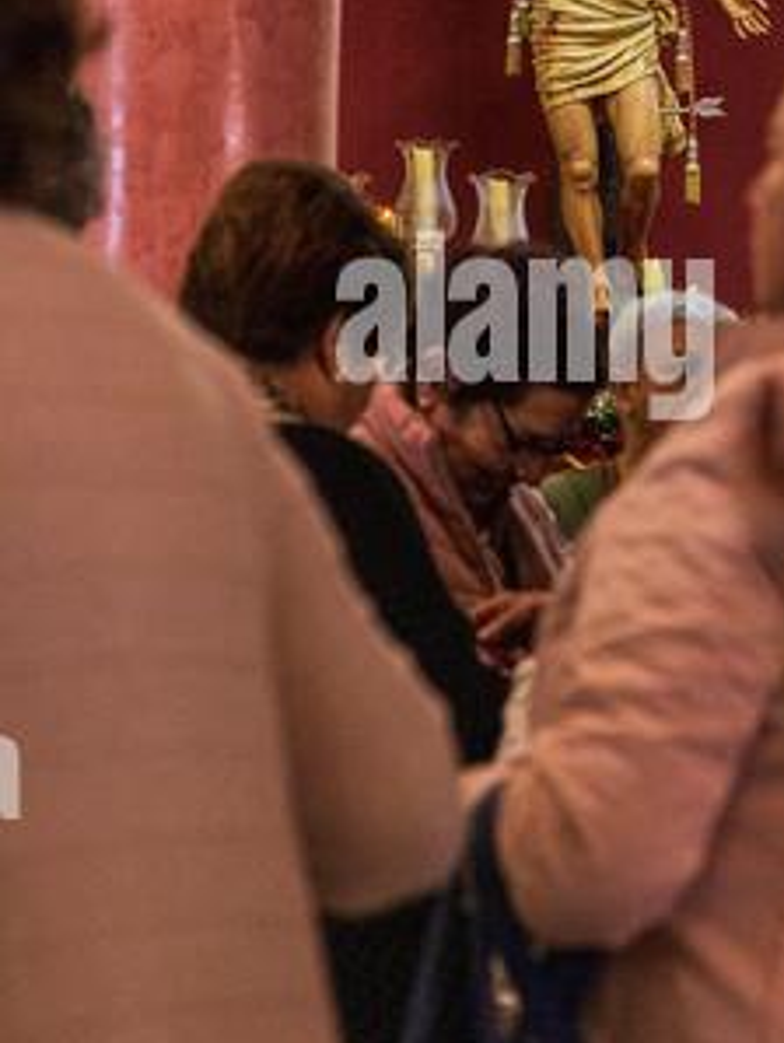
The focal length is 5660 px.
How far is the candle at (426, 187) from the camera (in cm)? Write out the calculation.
Edges: (425, 143), (426, 231)
True size ≈ 25.2 cm
Size in pixels = √((426 − 425)² + (231 − 143)²) = 88 px
Depth = focal length × true size ÷ size in pixels = 5660 × 25.2 ÷ 88 = 1620.8 cm
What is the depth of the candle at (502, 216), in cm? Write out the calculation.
Edges: (502, 175), (504, 247)
True size ≈ 20.9 cm
Size in pixels = √((504 − 502)² + (247 − 175)²) = 72 px
Depth = focal length × true size ÷ size in pixels = 5660 × 20.9 ÷ 72 = 1643.0 cm
